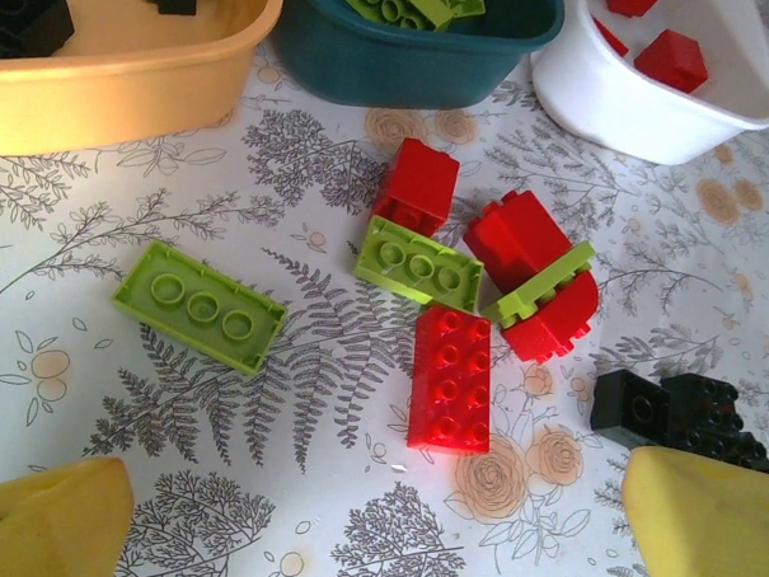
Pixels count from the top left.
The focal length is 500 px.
Name the object, the orange tub at pixel (140, 73) or the dark teal tub at pixel (350, 60), that is closer to the gripper's fingertips.
[a] the dark teal tub
[b] the orange tub
-> b
Looking at this image, which object is closer to the gripper's fingertips: the white tub at pixel (592, 92) or the green brick at pixel (172, 292)?
[a] the green brick
[b] the white tub
-> a
